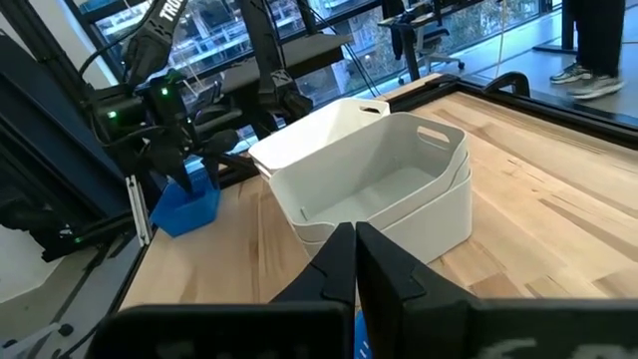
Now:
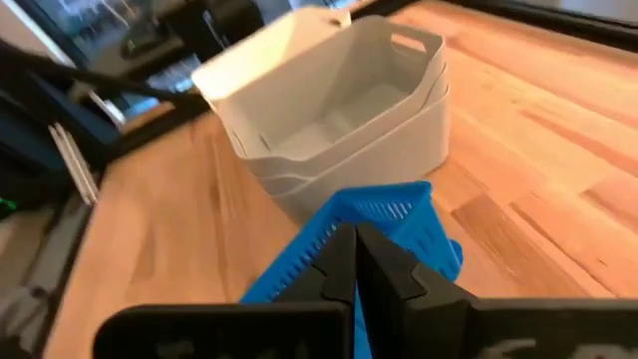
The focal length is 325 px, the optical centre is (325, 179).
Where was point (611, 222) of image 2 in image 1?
hidden
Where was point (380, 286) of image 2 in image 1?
on the gripper
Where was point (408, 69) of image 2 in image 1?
[434, 156]
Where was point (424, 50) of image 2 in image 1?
[448, 141]
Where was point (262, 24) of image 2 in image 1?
[312, 108]
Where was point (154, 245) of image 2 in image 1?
[195, 289]
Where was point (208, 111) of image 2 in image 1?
[258, 176]
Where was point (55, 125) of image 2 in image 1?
[131, 176]
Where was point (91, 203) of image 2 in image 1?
[143, 245]
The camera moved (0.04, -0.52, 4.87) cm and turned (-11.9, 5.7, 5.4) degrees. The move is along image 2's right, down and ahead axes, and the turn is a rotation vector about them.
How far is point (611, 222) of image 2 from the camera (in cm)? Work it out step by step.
Match in image 1: hidden, so can't triangulate
Depth ≈ 23.9 cm
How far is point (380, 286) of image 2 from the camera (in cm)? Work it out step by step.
Match in image 1: it moves with the camera, so can't triangulate
Depth ≈ 7.3 cm
